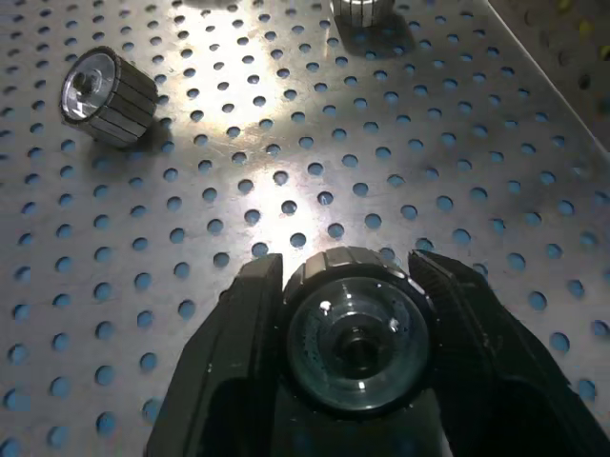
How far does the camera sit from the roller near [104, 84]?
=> 152mm.
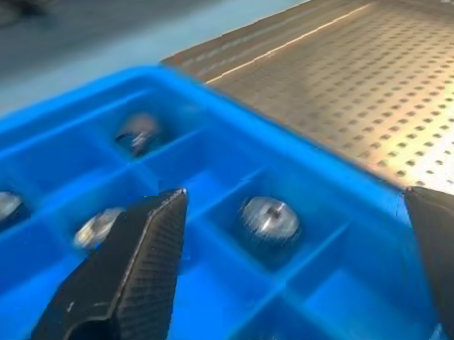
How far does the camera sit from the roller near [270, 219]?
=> 205mm.
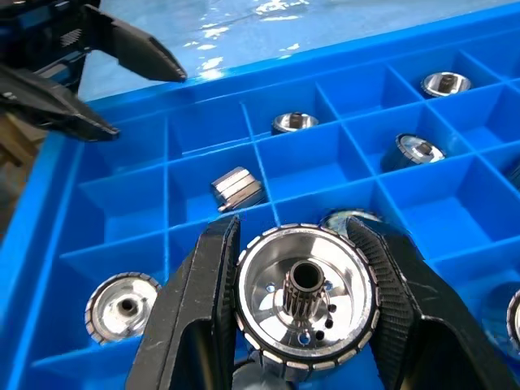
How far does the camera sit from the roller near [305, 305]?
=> 72mm.
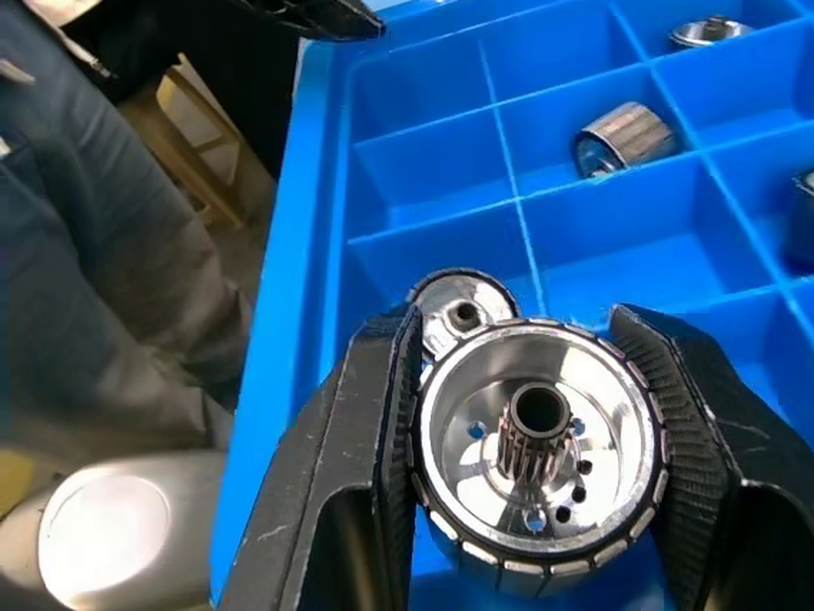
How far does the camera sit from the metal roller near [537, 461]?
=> 73mm.
